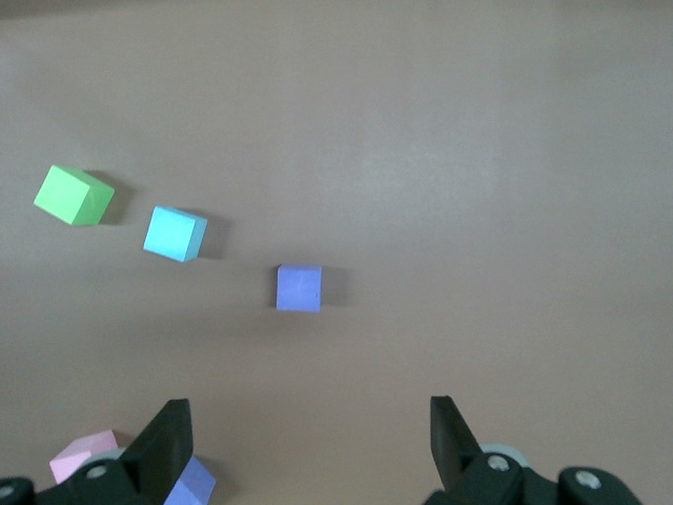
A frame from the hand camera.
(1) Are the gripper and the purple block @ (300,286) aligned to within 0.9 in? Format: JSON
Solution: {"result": false}
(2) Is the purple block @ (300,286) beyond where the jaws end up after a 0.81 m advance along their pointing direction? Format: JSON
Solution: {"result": false}
